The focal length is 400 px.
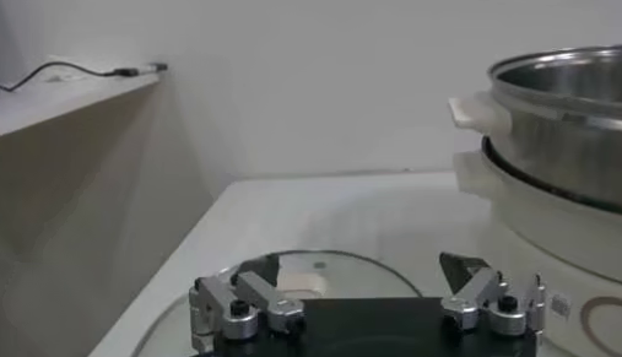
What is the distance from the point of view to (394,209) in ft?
1.938

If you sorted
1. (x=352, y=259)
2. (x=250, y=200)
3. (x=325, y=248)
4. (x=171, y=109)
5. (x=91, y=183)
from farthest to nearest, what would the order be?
1. (x=91, y=183)
2. (x=171, y=109)
3. (x=250, y=200)
4. (x=325, y=248)
5. (x=352, y=259)

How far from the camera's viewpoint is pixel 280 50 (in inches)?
26.53

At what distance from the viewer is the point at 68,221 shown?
898 millimetres

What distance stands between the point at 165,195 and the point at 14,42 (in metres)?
0.383

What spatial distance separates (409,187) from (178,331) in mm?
402

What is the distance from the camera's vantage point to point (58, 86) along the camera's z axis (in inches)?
25.71

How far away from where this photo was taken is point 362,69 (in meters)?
0.659

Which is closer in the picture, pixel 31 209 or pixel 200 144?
pixel 200 144

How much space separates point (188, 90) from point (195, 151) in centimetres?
11.6

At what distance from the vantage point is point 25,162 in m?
0.856

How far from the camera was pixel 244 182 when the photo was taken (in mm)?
747

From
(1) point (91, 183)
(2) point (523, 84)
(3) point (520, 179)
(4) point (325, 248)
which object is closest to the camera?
(3) point (520, 179)

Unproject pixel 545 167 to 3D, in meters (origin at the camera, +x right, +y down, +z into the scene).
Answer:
(0.173, -0.008, 0.284)

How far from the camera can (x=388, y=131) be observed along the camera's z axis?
69.1cm

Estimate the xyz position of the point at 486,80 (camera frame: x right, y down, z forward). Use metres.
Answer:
(0.283, -0.158, 0.626)

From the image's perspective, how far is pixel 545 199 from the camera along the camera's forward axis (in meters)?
0.286

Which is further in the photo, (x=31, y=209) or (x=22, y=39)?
(x=31, y=209)

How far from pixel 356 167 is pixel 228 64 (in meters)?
0.286

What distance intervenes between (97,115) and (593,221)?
0.806 meters

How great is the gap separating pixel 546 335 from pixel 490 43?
45.0cm

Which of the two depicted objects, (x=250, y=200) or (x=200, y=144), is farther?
(x=200, y=144)

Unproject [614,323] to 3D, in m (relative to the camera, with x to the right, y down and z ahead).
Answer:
(0.217, 0.104, 0.275)
